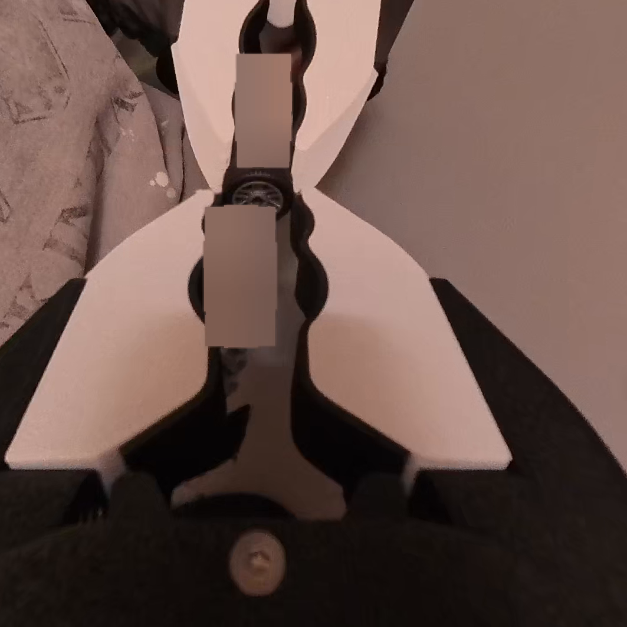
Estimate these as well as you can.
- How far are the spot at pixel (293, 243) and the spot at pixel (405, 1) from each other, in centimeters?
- Estimated: 10.1 centimeters.
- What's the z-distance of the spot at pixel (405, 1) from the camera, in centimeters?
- The camera is 15.1 centimeters from the spot at pixel (405, 1).
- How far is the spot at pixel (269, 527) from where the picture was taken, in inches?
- I'd estimate 2.3 inches.
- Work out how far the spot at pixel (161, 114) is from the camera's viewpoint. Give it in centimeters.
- Somewhere near 33.5 centimeters.
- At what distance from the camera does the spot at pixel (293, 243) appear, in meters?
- Somewhere near 0.122 meters.
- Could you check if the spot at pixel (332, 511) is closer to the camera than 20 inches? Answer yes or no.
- yes
